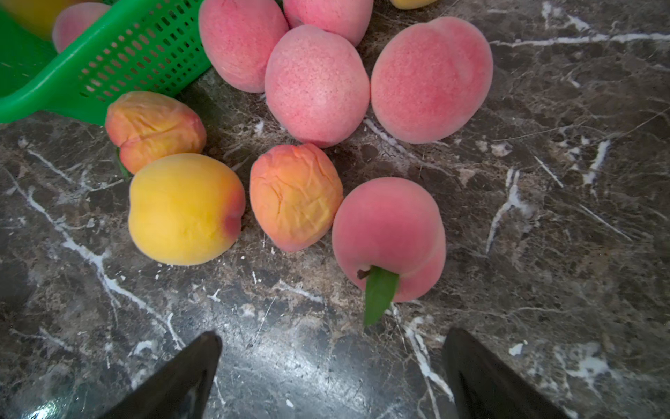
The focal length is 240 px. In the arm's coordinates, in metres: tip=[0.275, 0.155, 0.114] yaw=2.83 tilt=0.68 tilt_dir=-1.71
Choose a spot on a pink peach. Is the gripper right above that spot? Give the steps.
Pink peach: pixel (433, 67)
Spot straight below the gripper: (352, 299)
Offset right in the image: about 0.055 m
Offset up in the image: about 0.138 m
Image right, in the arm's axes = (cos(yaw), sin(yaw)) = (cos(2.83), sin(2.83)) = (-0.952, 0.307)
Image up, in the arm's axes = (-sin(yaw), cos(yaw)) = (-0.307, -0.952)
Move = offset right * image right + offset up * image up = 0.055 * (-0.952, 0.307) + 0.138 * (-0.307, -0.952) = (-0.095, -0.114) m
New position = tip + move = (0.275, 0.155) + (-0.095, -0.114) = (0.180, 0.041) m
Distance to move = sqrt((-0.095)^2 + (-0.114)^2) = 0.148 m
Lined up (within 0.02 m)? 0.148 >= 0.02, so no
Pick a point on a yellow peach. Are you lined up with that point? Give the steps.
Yellow peach: pixel (187, 192)
Spot straight below the gripper: (352, 299)
Offset right in the image: about -0.107 m
Offset up in the image: about 0.071 m
Image right, in the arm's axes = (cos(yaw), sin(yaw)) = (cos(2.83), sin(2.83)) = (-0.952, 0.307)
Image up, in the arm's axes = (-sin(yaw), cos(yaw)) = (-0.307, -0.952)
Move = offset right * image right + offset up * image up = -0.107 * (-0.952, 0.307) + 0.071 * (-0.307, -0.952) = (0.080, -0.100) m
New position = tip + move = (0.275, 0.155) + (0.080, -0.100) = (0.355, 0.055) m
Distance to move = sqrt(0.080^2 + (-0.100)^2) = 0.128 m
Lined up (within 0.02 m)? 0.128 >= 0.02, so no
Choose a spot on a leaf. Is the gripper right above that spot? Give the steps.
Leaf: pixel (382, 280)
Spot straight below the gripper: (352, 299)
Offset right in the image: about 0.022 m
Offset up in the image: about 0.020 m
Image right, in the arm's axes = (cos(yaw), sin(yaw)) = (cos(2.83), sin(2.83)) = (-0.952, 0.307)
Image up, in the arm's axes = (-sin(yaw), cos(yaw)) = (-0.307, -0.952)
Move = offset right * image right + offset up * image up = 0.022 * (-0.952, 0.307) + 0.020 * (-0.307, -0.952) = (-0.027, -0.012) m
New position = tip + move = (0.275, 0.155) + (-0.027, -0.012) = (0.248, 0.143) m
Distance to move = sqrt((-0.027)^2 + (-0.012)^2) = 0.030 m
Lined up (within 0.02 m)? 0.030 >= 0.02, so no
